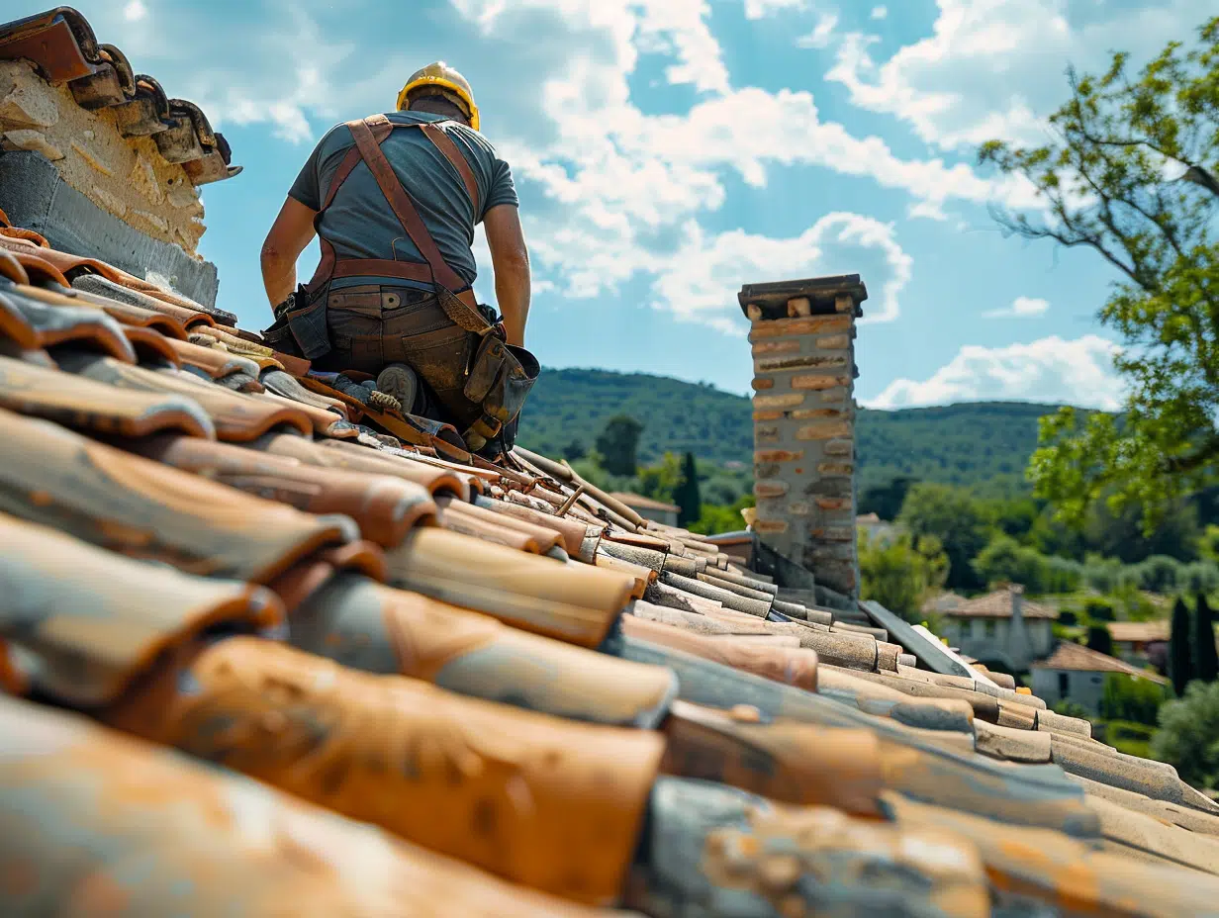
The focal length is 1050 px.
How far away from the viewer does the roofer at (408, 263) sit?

10.0 ft

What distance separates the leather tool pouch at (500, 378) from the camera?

10.3 ft

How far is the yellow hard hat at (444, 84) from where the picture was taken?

11.0 ft

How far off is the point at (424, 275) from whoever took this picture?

10.0 ft

